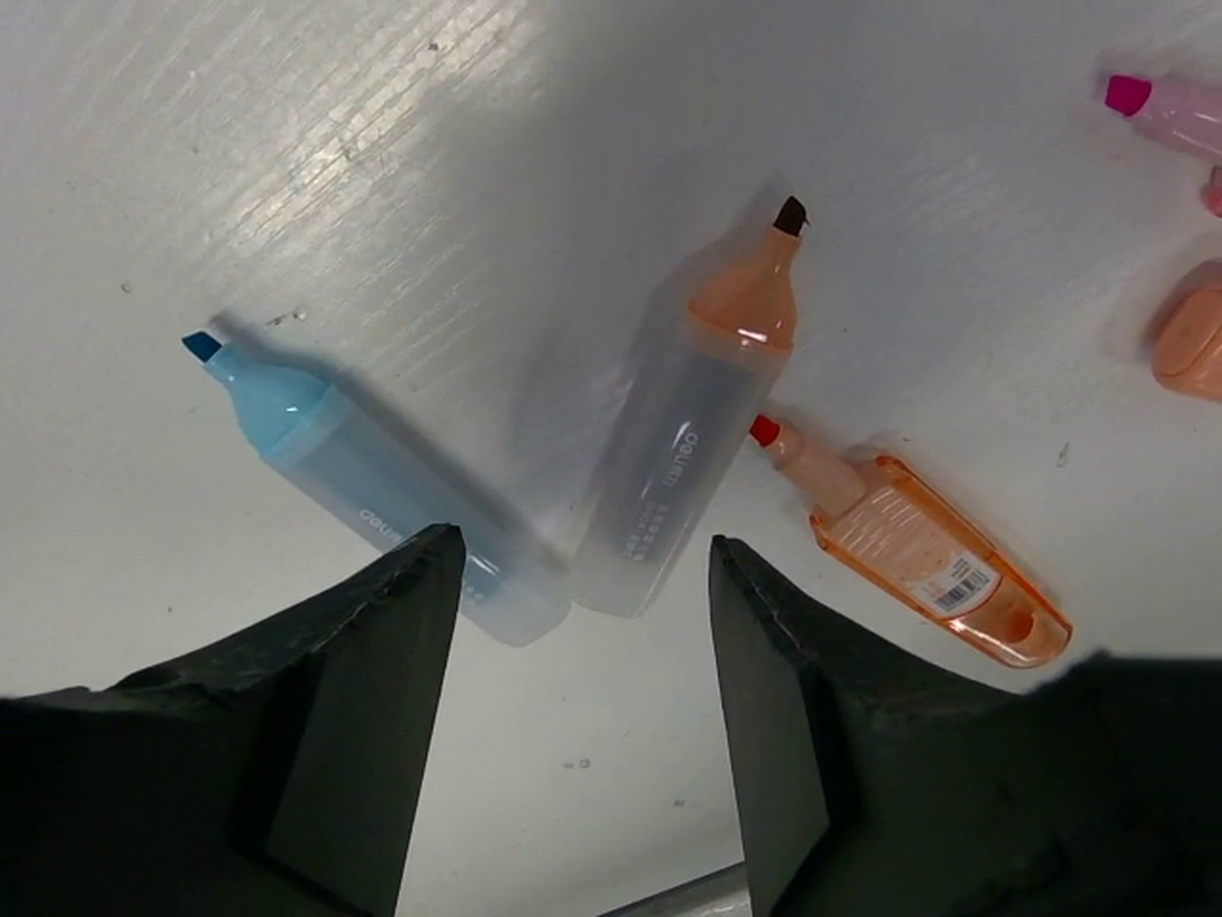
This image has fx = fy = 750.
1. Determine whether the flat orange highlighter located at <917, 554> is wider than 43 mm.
no
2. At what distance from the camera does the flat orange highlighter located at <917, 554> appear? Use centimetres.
It's roughly 17.5 cm from the lens.
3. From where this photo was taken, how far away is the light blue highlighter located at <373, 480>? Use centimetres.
It's about 16.4 cm away.
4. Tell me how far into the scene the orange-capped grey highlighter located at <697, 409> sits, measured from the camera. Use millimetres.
Depth: 154 mm.
